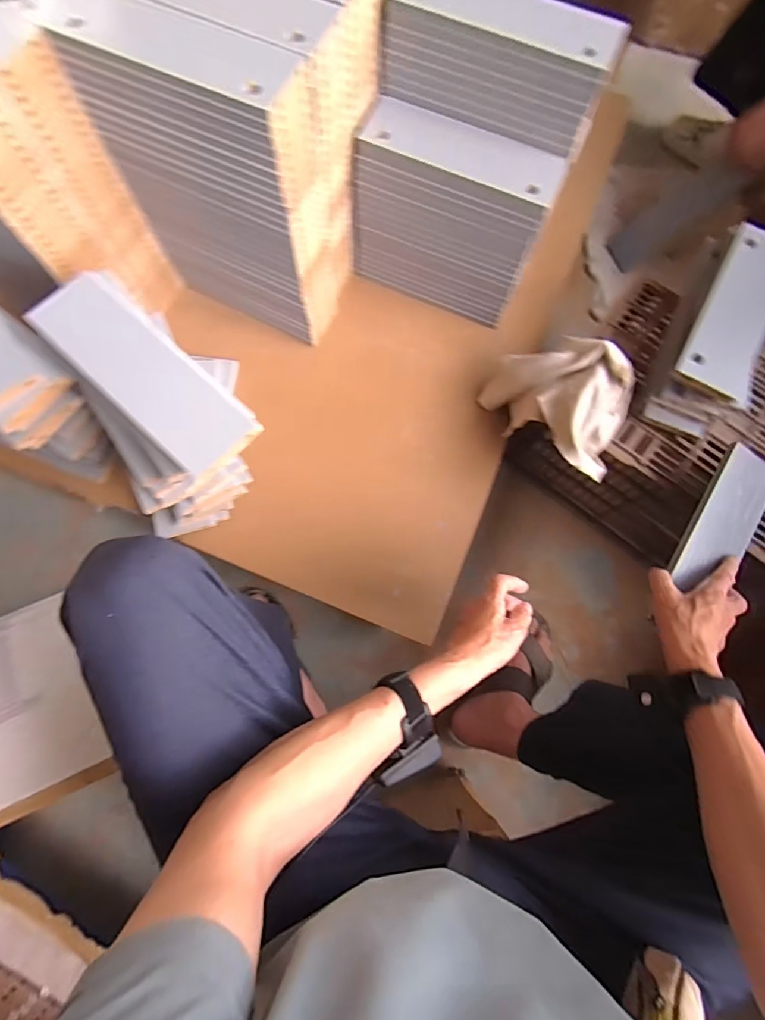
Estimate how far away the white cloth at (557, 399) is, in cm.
70.1
